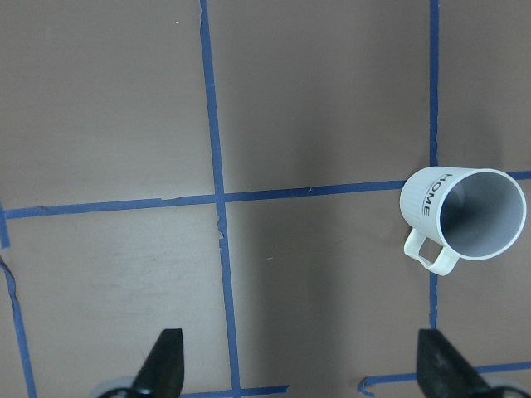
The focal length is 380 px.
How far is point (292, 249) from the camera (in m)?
0.435
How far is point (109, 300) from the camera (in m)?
0.435
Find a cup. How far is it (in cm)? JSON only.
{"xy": [470, 211], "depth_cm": 41.1}
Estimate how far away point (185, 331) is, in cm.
44.4
